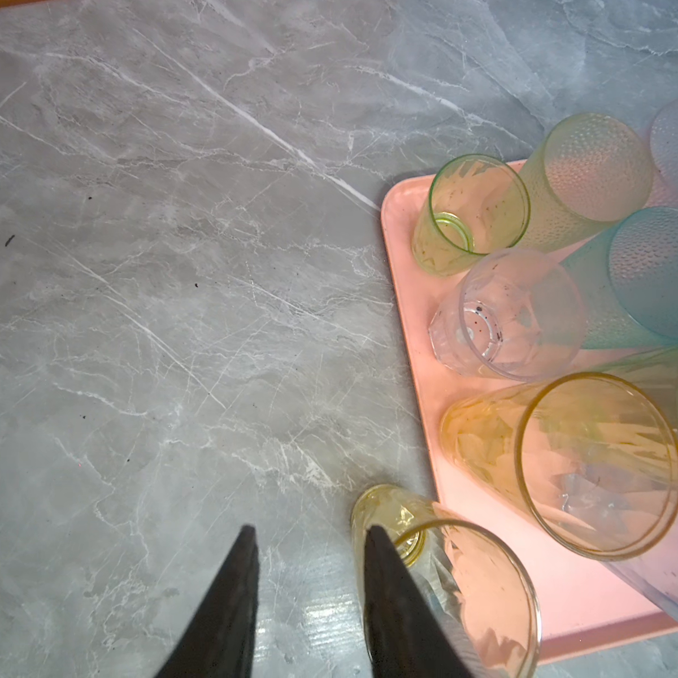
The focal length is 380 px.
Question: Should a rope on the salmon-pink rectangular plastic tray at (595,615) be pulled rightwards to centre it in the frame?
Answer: no

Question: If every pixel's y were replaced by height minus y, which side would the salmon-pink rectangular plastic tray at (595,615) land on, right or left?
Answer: right

